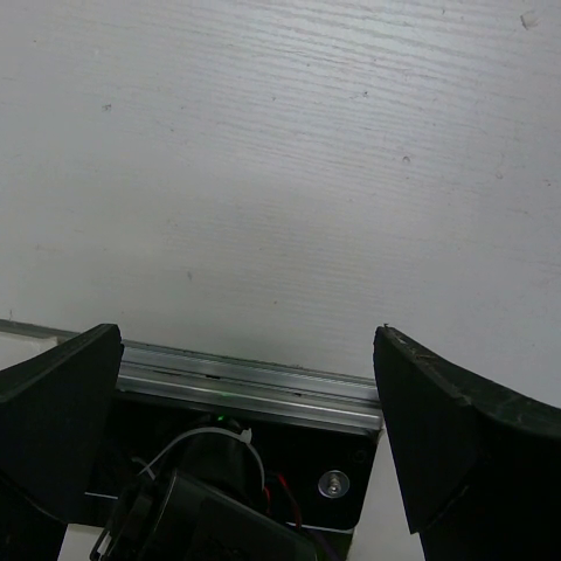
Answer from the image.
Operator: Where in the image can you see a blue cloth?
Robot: I can't answer that: there isn't a blue cloth in the photo.
Operator: Where in the image do you see the aluminium rail, and how far from the camera (in inches)?
Robot: <247, 380>, 11.2 in
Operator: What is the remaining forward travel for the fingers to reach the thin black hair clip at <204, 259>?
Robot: There isn't a thin black hair clip in this view.
